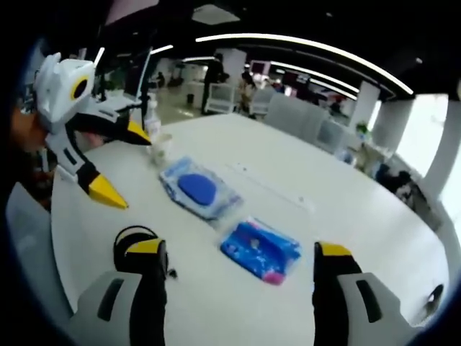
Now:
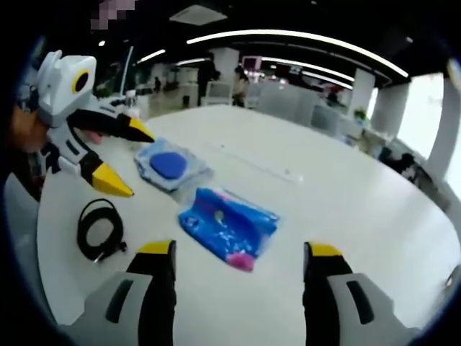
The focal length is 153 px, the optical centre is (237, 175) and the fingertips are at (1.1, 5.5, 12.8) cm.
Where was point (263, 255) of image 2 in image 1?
[290, 275]
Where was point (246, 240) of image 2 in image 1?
[276, 262]
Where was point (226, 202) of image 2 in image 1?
[262, 233]
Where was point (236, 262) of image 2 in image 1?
[269, 279]
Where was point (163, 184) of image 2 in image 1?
[199, 210]
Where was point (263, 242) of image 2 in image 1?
[289, 265]
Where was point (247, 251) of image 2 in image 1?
[277, 270]
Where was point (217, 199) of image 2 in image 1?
[254, 230]
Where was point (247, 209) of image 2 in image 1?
[276, 238]
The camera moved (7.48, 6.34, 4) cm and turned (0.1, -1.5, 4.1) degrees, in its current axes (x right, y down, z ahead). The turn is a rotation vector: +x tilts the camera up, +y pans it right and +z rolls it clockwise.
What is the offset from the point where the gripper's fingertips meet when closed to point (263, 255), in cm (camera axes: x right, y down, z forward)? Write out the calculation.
Same point in image 1: (290, 275)
Lens distortion: too large to triangulate
Depth ≈ 18.6 cm
Right of the camera ≈ 3.5 cm
Down from the camera ≈ 10.9 cm
Offset = (right, down, depth) − fingertips = (3.5, 10.9, 18.6) − (1.1, 5.5, 12.8) = (2.4, 5.4, 5.8) cm
Between the fingers? no
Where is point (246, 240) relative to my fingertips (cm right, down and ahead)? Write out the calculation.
Same point in image 1: (276, 262)
Lens distortion: too large to triangulate
Depth ≈ 19.3 cm
Right of the camera ≈ 1.3 cm
Down from the camera ≈ 8.7 cm
Offset = (right, down, depth) − fingertips = (1.3, 8.7, 19.3) − (1.1, 5.5, 12.8) = (0.2, 3.2, 6.5) cm
Between the fingers? no
